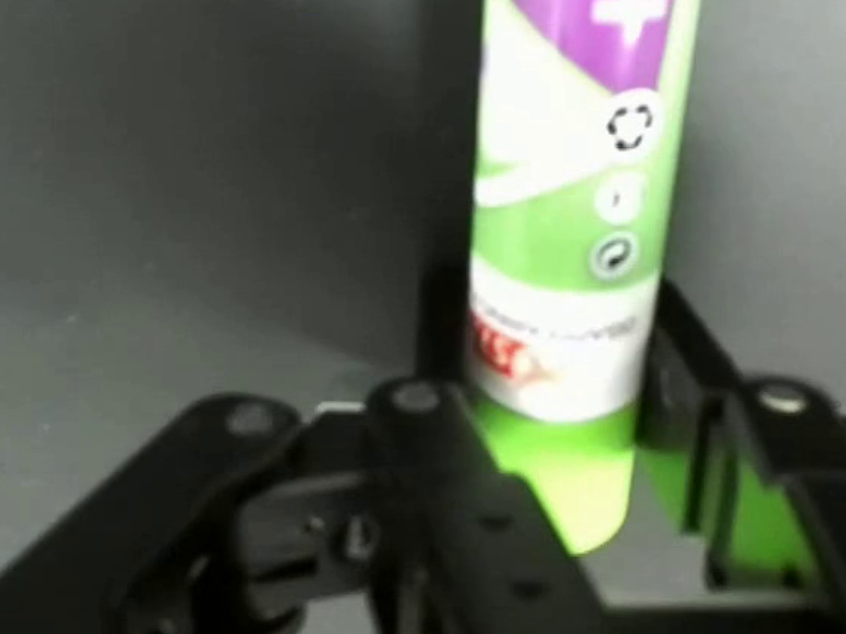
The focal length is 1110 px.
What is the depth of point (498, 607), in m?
0.086
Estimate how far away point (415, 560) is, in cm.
9.9
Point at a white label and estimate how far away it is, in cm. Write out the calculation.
Pixel: (557, 342)
Edges: (467, 334), (643, 354)
Size in the image = √((643 − 467)² + (354 − 334)²) = 177 px
Real size ≈ 2.3 cm
Depth = focal length × real size / size in the image = 1110 × 2.3 / 177 = 14.4 cm
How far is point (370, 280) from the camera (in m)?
0.169
